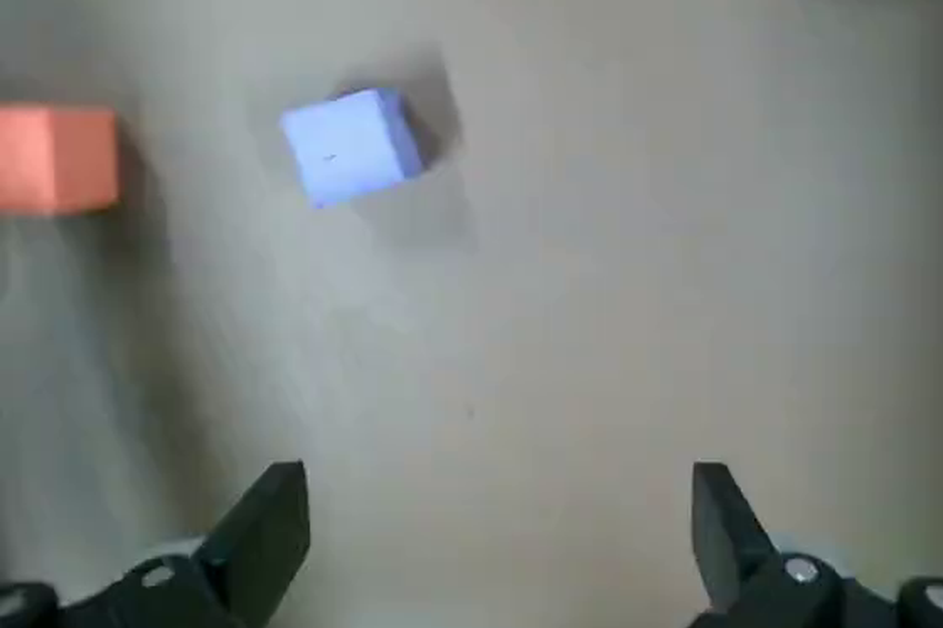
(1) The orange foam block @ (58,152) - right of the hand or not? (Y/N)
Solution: N.
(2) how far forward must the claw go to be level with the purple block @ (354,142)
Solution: Only counting the approach direction, the purple block @ (354,142) is forward of the fingertip plane by 23.5 centimeters.
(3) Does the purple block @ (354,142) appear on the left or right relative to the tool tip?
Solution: To reach the purple block @ (354,142), the hand has to go left.
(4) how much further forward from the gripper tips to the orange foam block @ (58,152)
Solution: The orange foam block @ (58,152) lies ahead of the gripper tips, along the gripper axis, by 25.6 centimeters.
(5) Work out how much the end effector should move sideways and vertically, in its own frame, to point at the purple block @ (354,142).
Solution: To center the purple block @ (354,142) on the tool axis, the gripper moves 10.1 centimeters left and 8.4 centimeters up.
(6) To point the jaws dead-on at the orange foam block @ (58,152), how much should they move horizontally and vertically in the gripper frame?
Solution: The sideways and vertical offset from the gripper's axis to the orange foam block @ (58,152) is 29.2 centimeters left and 7.9 centimeters up.
